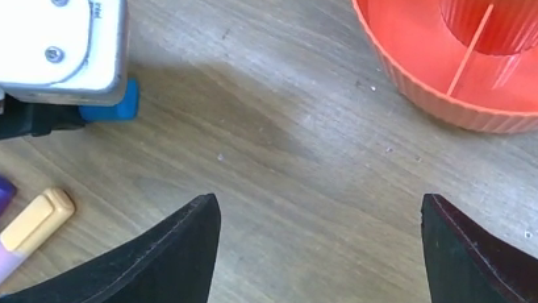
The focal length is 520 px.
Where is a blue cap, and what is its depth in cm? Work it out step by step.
Position in the image: (96, 116)
Endpoints: (90, 122), (139, 95)
Size in pixels = sqrt((139 - 90)^2 + (122 - 95)^2) = 56 px
True size: about 3.5 cm
Distance from the camera = focal length * true size / size in pixels = 520 * 3.5 / 56 = 32.5 cm
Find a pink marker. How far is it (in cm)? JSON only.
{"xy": [44, 215], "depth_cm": 31.6}
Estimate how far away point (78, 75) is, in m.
0.178
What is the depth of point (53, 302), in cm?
7.6
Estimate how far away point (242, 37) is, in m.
0.327
